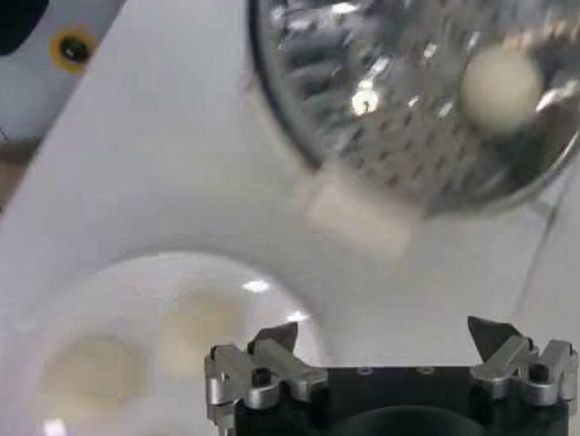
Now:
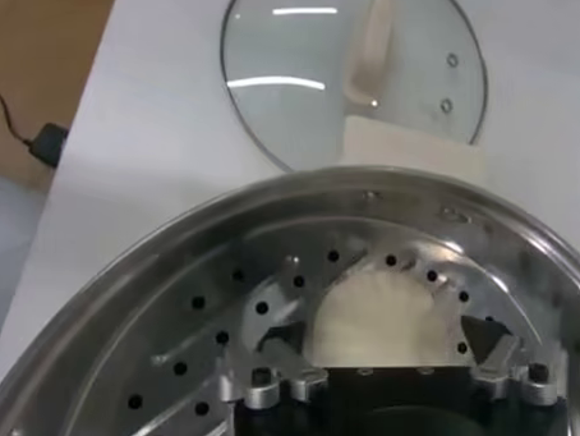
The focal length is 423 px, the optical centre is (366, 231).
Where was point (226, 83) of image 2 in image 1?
out of view
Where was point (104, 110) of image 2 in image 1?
out of view
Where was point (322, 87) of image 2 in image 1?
out of view
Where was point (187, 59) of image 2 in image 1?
out of view
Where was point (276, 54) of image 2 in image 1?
out of view
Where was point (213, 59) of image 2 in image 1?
out of view
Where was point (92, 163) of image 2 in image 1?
out of view
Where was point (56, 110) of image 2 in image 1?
out of view
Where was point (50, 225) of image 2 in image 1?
out of view
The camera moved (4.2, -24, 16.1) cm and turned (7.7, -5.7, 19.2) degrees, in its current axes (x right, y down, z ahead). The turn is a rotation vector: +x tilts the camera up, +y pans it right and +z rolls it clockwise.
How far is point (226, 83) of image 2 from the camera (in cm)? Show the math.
Match in image 1: out of view, so can't triangulate
Depth by eye ≈ 40.4 cm
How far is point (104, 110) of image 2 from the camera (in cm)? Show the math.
Match in image 1: out of view, so can't triangulate
Depth by eye ≈ 37.3 cm
